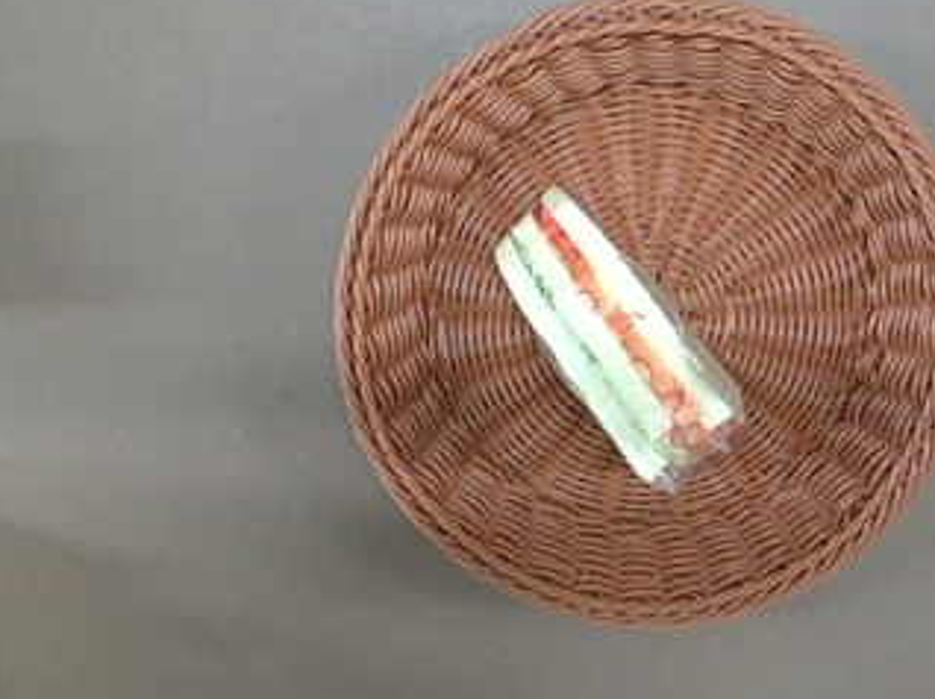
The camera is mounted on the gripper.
Question: A puck slides from the round reddish-brown basket located at (821, 183) horizontally toward the left border of the image. Will it go over the image's central vertical line?
Answer: yes

Question: If the sandwich rested centered on top of the round reddish-brown basket located at (821, 183), would it hide the round reddish-brown basket located at (821, 183) from a camera looking straight down?
Answer: no

Question: Which edge of the photo, left or right, is the sandwich nearer to?
Answer: right

Question: Someone mistakenly called the smaller of these two the bigger one. Which did they call bigger, the round reddish-brown basket located at (821, 183) or the sandwich?
Answer: the sandwich

Question: If I push the sandwich from its left side, will it move away from the centre or toward the centre of the photo?
Answer: away from the centre

